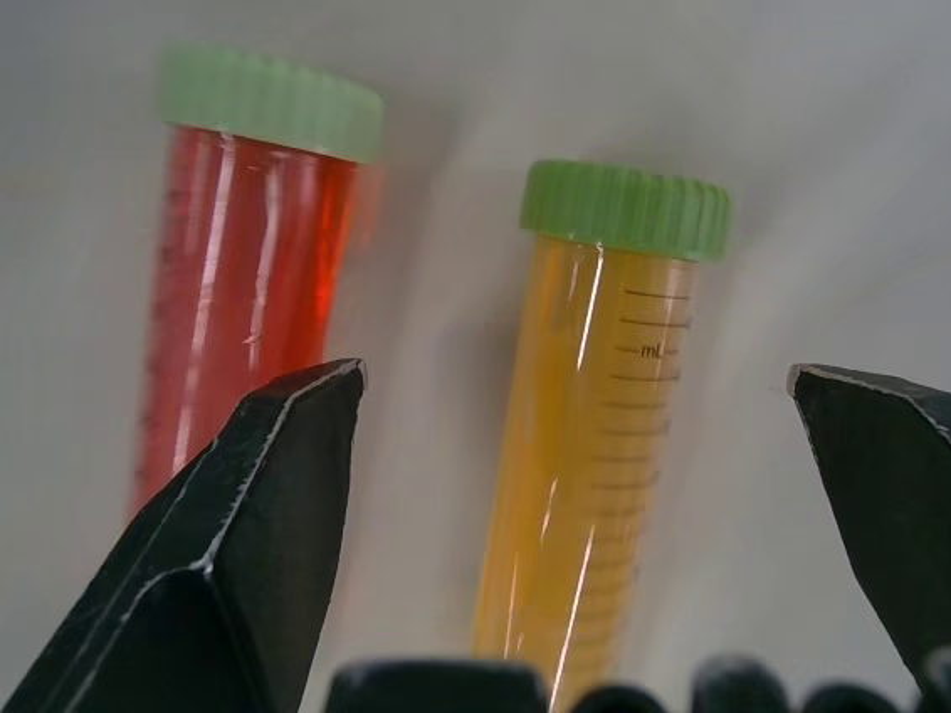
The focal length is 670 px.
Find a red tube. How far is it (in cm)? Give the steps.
Pixel: (242, 291)
Opposite edges: (155, 276), (334, 286)
Size in the image = sqrt((334 - 155)**2 + (286 - 276)**2) = 179 px
Physical size ~ 3.0 cm
Depth = focal length * physical size / size in the image = 670 * 3.0 / 179 = 11.2 cm
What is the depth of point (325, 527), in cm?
7.9
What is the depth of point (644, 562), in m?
0.14
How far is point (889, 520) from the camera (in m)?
0.08
